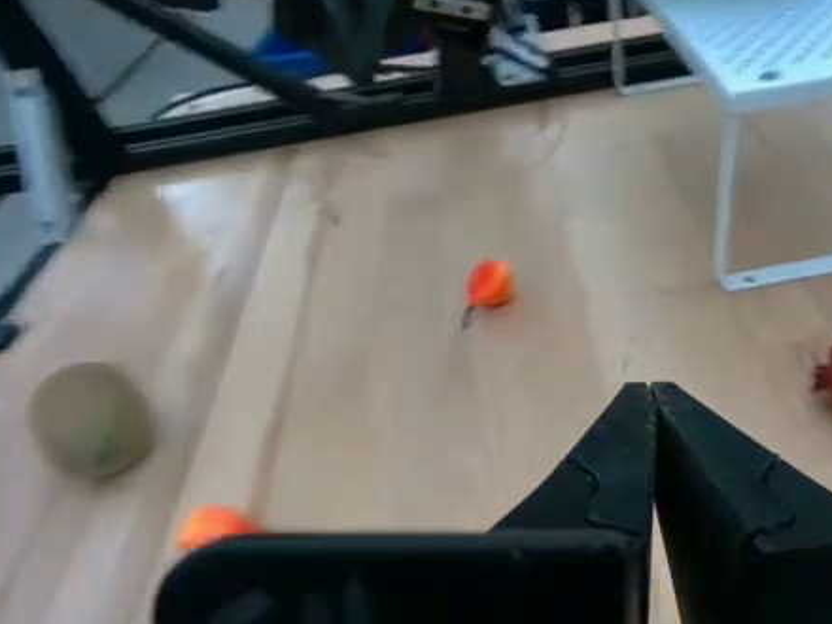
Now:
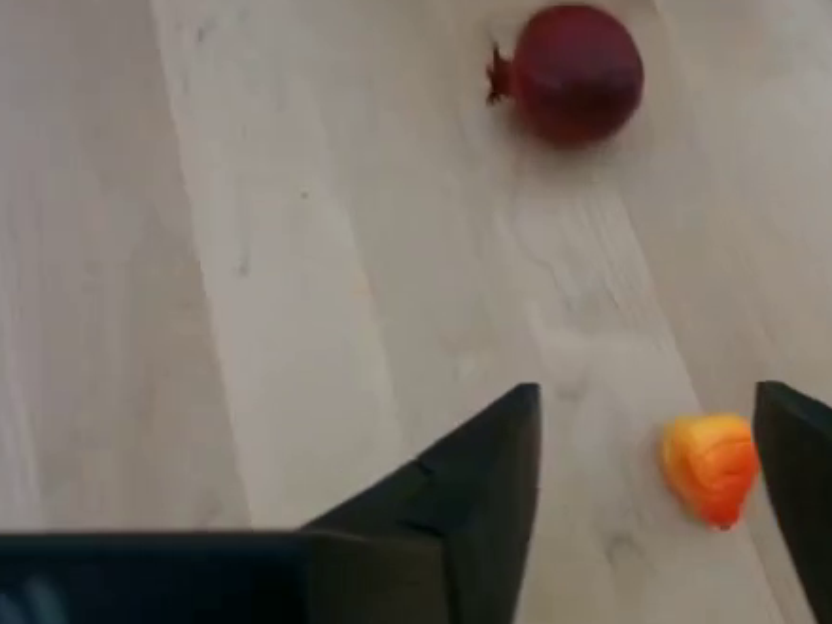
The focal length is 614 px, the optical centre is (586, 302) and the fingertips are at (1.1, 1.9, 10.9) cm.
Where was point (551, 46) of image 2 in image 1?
out of view
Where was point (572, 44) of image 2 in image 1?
out of view
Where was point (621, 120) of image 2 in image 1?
out of view
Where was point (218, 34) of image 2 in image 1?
[633, 366]
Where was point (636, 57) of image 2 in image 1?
out of view
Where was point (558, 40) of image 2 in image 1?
out of view
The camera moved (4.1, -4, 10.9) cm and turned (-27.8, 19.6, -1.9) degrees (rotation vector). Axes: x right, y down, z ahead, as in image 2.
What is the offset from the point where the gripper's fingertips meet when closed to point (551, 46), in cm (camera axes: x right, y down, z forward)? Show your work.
Match in image 1: out of view, so can't triangulate
Depth by eye ≈ 19.9 cm
Right of the camera = (x - centre x) * depth / focal length = (551 - 586) * 19.9 / 614 = -1.1 cm
Down from the camera = (y - centre y) * depth / focal length = (46 - 302) * 19.9 / 614 = -8.3 cm
From the fingertips = (right, down, depth) - fingertips = (-1.1, -8.3, 19.9) - (1.1, 1.9, 10.9) = (-2.2, -10.2, 9.0) cm
Would the fingertips close on that exact spot? no
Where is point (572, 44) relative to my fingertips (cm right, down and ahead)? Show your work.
Match in image 1: out of view, so can't triangulate
Depth by eye ≈ 19.8 cm
Right of the camera = (x - centre x) * depth / focal length = (572 - 586) * 19.8 / 614 = -0.5 cm
Down from the camera = (y - centre y) * depth / focal length = (44 - 302) * 19.8 / 614 = -8.3 cm
From the fingertips = (right, down, depth) - fingertips = (-0.5, -8.3, 19.8) - (1.1, 1.9, 10.9) = (-1.6, -10.2, 8.9) cm
Would the fingertips close on that exact spot? no
